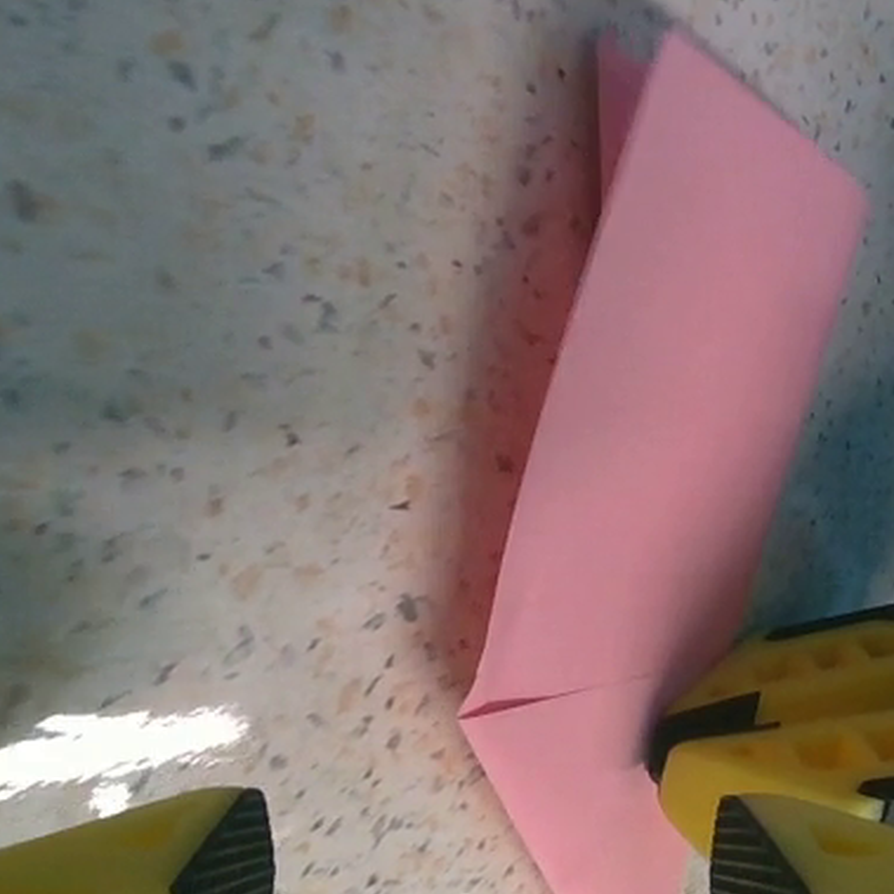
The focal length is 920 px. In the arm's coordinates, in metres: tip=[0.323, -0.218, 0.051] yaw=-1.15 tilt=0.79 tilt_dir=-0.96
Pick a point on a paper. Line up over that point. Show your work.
Paper: at (727, 237)
Spot straight below the gripper: (271, 682)
Error right in the image ≈ 0.096 m
Error up in the image ≈ 0.052 m
Image right, in the arm's axes = (cos(yaw), sin(yaw)) = (cos(-1.15), sin(-1.15)) = (0.408, -0.913)
Image up, in the arm's axes = (-sin(yaw), cos(yaw)) = (0.913, 0.408)
Move = error right × image right + error up × image up = 0.096 × (0.408, -0.913) + 0.052 × (0.913, 0.408) = (0.087, -0.066) m
New position = tip + move = (0.323, -0.218) + (0.087, -0.066) = (0.410, -0.284) m
Length of the move = √(0.087² + (-0.066)²) = 0.109 m
Lined up already (within 0.02 m)? 0.109 ≥ 0.02, so no
